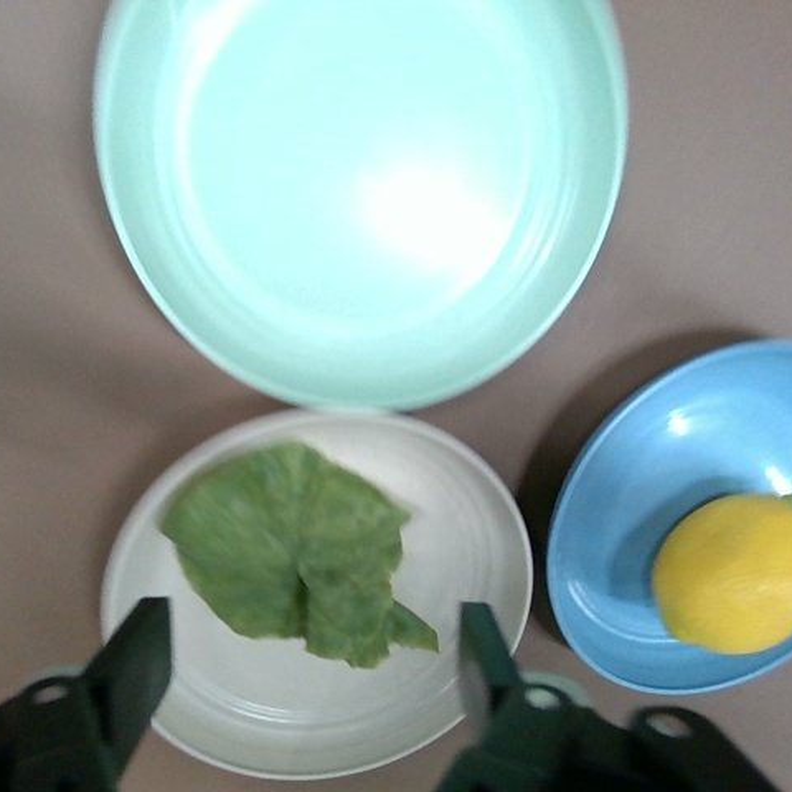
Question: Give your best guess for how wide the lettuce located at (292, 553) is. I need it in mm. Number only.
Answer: 98

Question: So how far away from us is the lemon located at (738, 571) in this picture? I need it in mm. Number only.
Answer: 294

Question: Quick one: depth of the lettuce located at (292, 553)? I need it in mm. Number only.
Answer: 285

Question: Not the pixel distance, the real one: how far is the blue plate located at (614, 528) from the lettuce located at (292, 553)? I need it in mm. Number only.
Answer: 167

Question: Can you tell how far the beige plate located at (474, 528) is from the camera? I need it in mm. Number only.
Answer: 308

